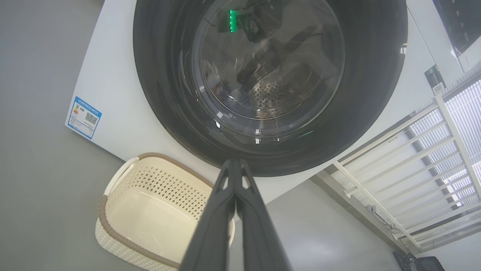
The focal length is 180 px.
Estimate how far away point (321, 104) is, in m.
0.374
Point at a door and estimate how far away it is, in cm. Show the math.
Position in the image: (162, 93)
Opposite edges: (142, 88), (394, 88)
Size in pixels = 394 − 142 = 252 px
Physical size ≈ 46.8 cm
Distance from the camera = focal length × physical size / size in pixels = 180 × 46.8 / 252 = 33.4 cm
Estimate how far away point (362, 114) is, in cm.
35.1
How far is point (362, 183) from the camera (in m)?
1.516
